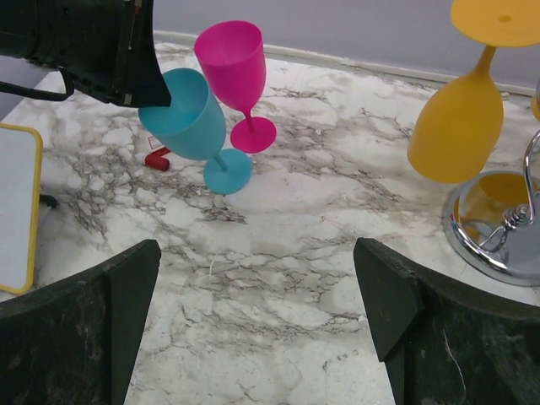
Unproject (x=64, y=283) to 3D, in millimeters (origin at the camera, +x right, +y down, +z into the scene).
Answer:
(-59, 23, 94)

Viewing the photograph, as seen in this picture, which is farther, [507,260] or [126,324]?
[507,260]

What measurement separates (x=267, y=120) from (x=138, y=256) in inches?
17.42

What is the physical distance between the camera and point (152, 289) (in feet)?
0.457

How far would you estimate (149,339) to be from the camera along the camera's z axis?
1.290 feet

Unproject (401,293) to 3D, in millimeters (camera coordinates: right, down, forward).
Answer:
(39, 27, 100)

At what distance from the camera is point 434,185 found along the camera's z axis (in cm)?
44.5

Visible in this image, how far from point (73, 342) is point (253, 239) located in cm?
35.9

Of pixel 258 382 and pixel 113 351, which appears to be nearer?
pixel 113 351

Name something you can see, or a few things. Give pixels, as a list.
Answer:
- yellow wine glass (455,126)

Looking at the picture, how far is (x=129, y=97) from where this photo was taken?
29.9 centimetres

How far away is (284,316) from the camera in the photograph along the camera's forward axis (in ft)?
1.266

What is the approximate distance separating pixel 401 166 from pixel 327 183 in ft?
0.348

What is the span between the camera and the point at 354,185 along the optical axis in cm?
46.1

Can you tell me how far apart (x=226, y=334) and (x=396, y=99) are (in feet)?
1.418

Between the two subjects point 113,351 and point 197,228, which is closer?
point 113,351

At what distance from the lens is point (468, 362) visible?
0.067 metres

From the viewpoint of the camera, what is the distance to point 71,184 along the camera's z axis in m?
0.530
